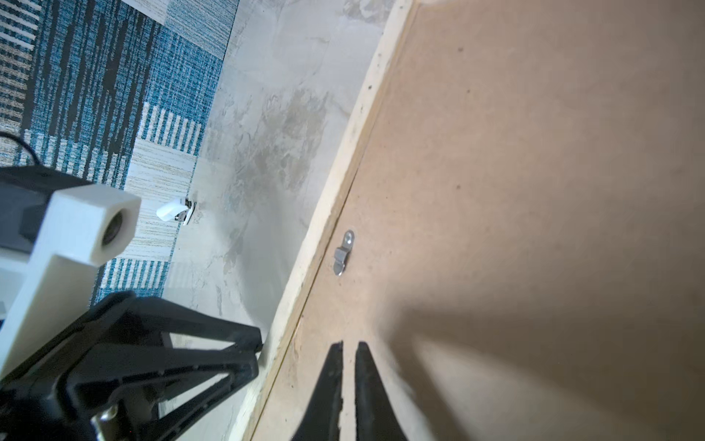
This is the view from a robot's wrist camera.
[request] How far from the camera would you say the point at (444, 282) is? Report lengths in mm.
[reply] 95 millimeters.
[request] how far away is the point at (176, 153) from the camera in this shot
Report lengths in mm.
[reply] 556 millimeters.
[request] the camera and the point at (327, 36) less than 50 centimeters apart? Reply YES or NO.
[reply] YES.
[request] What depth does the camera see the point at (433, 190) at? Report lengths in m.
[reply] 0.103 meters.
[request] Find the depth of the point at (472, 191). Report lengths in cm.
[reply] 9.2 centimeters.
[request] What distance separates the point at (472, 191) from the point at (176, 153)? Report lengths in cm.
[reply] 64.7 centimeters.
